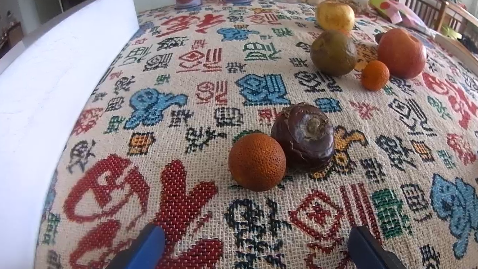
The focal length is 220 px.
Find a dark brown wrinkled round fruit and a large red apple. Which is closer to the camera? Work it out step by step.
Dark brown wrinkled round fruit: pixel (303, 129), depth ≈ 12.9 cm
Large red apple: pixel (402, 53), depth ≈ 19.3 cm
Compare the depths: 12.9 < 19.3
Closer: dark brown wrinkled round fruit
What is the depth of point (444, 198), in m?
0.12
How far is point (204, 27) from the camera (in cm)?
30.0
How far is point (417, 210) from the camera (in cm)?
11.8
